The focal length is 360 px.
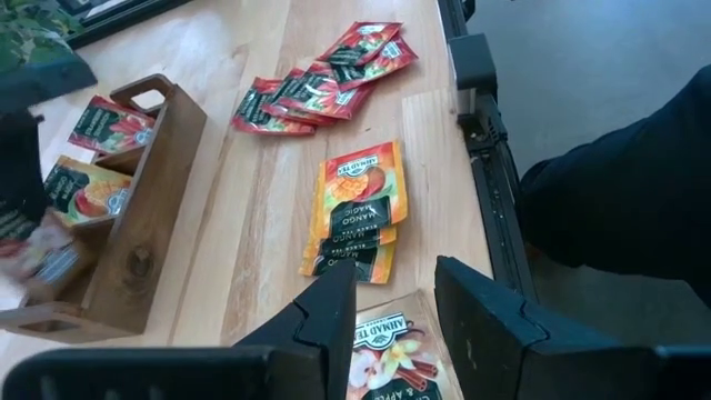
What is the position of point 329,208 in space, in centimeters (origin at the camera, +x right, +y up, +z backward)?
(-2.0, -0.3, -25.2)

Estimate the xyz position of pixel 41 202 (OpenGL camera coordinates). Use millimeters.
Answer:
(-243, 1, -273)

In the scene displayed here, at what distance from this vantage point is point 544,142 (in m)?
1.12

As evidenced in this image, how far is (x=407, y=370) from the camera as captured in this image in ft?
0.61

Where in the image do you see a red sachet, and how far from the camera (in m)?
(111, 125), 0.364 m

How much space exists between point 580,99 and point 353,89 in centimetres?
114.0

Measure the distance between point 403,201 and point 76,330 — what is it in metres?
0.25

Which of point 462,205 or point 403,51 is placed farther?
point 403,51

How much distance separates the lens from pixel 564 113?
1.15 meters

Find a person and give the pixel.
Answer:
(622, 200)

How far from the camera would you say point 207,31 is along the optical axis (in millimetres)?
522

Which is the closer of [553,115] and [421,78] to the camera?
[421,78]

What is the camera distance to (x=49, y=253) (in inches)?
11.09

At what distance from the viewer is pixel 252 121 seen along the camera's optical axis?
13.43 inches

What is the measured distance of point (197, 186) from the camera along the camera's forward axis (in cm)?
34.4

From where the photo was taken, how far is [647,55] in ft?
3.83

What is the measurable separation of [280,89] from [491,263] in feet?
0.83

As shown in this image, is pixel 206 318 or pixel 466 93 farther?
pixel 206 318

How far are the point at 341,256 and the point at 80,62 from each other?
21.5cm

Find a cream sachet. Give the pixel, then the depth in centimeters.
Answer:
[389, 353], 19.3 centimeters
